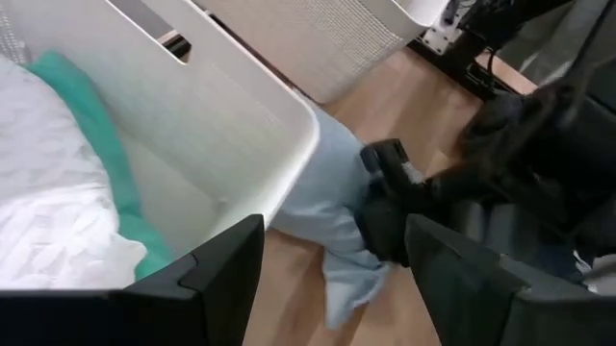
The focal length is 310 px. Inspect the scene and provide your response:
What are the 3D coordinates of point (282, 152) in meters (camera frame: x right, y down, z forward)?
(-0.022, -0.019, 0.246)

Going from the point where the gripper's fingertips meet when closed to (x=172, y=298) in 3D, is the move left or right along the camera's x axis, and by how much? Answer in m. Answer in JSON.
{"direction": "left", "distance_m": 0.033}

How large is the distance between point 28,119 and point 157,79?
9.2cm

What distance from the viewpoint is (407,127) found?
1.793 feet

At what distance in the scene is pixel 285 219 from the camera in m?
0.35

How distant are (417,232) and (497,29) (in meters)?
0.60

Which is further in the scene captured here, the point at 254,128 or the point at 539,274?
the point at 254,128

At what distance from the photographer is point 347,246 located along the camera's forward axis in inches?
13.82

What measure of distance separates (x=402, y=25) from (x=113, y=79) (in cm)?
28.9

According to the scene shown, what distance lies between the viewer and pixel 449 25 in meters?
0.69

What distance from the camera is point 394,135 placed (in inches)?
20.71

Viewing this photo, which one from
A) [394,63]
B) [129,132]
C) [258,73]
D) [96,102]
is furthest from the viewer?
[394,63]

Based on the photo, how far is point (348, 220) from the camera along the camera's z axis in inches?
13.61

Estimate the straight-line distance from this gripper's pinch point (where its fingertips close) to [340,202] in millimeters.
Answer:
243

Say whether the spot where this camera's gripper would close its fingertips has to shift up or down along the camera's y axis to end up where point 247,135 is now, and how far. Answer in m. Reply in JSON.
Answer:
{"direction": "up", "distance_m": 0.053}

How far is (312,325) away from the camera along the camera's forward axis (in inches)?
13.98

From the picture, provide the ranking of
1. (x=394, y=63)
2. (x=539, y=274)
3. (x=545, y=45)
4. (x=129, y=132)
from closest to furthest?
(x=539, y=274), (x=129, y=132), (x=394, y=63), (x=545, y=45)

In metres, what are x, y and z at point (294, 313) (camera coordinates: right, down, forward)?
(-0.018, 0.158, 0.354)

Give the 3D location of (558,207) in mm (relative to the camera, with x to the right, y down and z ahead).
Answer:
(177, 22, 219)

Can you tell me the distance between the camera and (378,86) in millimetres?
568

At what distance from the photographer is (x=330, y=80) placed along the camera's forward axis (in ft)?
1.44

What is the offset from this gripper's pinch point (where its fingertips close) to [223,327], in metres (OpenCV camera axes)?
(-0.030, 0.015, -0.040)

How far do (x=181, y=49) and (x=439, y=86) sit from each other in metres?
0.48

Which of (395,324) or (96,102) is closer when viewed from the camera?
(96,102)

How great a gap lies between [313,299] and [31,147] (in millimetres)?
300

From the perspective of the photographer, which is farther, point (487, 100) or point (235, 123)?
point (487, 100)

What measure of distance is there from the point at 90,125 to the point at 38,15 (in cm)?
10.3
